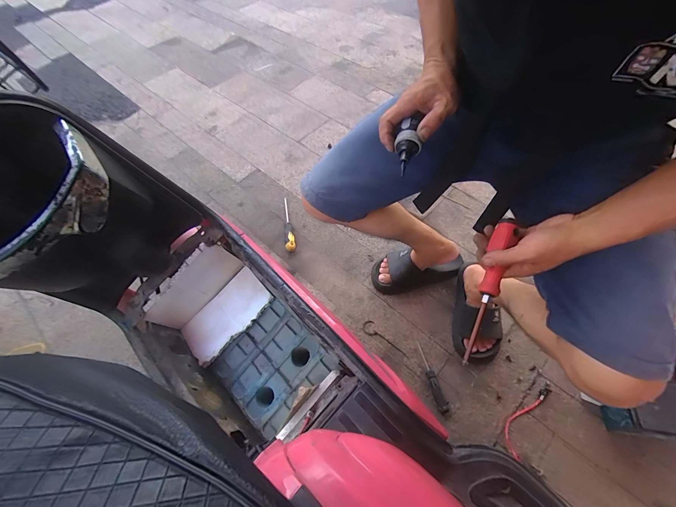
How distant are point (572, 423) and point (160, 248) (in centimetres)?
93.7

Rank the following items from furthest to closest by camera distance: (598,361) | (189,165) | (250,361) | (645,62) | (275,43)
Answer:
(275,43) > (189,165) > (250,361) > (598,361) > (645,62)

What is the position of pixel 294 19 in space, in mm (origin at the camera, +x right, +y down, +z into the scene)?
(-239, -1274, 1664)

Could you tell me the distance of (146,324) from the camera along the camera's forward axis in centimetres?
56.5

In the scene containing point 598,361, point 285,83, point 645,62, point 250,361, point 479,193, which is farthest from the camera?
point 285,83

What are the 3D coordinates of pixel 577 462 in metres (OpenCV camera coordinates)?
(0.508, 0.444, 0.646)

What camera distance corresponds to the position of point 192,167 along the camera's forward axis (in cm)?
112.2

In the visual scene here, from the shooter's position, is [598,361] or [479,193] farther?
[479,193]

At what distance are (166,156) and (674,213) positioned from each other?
134.0 centimetres

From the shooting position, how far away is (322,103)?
4.313 ft

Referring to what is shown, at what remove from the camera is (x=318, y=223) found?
982 mm

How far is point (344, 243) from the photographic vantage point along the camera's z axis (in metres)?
0.947

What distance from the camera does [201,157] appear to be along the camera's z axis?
45.05 inches

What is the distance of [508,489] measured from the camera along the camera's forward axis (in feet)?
1.230

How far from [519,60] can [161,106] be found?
4.636ft

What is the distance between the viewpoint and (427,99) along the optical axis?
398mm

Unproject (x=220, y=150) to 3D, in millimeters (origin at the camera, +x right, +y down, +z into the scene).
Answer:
(-452, -396, 1177)

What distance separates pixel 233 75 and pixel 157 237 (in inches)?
47.91

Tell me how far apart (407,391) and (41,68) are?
2.014 m

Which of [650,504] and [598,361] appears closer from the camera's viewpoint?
[598,361]

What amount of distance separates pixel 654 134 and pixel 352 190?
40.8 centimetres

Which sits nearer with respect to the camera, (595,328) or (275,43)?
(595,328)

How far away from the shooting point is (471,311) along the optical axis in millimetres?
792
